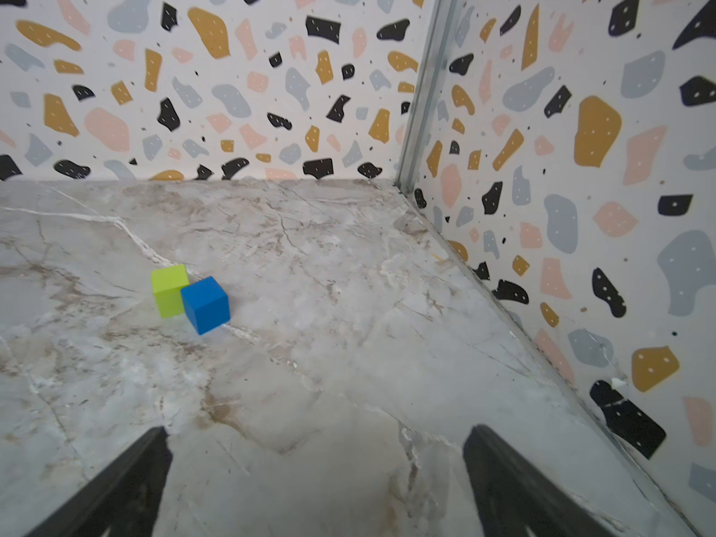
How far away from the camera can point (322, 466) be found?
0.195 m

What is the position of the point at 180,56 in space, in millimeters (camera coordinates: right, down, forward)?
(-252, -280, 403)

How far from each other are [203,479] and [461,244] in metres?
0.428

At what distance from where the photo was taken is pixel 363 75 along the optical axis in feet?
1.621

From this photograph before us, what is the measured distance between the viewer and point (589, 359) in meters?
0.327

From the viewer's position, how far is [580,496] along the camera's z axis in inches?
8.49

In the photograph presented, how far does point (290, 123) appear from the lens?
0.499m

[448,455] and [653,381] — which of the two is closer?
[448,455]

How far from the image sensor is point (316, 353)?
10.14 inches

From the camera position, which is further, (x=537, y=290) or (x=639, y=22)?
(x=537, y=290)

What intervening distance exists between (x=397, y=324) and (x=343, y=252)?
0.114 m

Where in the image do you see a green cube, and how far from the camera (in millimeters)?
(169, 289), 244 millimeters

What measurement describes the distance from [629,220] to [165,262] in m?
0.438

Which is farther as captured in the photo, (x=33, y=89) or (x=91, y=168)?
(x=91, y=168)

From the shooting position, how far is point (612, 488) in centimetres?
22.3

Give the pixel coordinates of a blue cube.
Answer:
[205,304]

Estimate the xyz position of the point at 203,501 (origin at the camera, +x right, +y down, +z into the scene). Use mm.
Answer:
(-89, 125, 167)

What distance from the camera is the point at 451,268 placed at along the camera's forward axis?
38.2 cm

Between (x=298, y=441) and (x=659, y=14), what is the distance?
1.330 ft
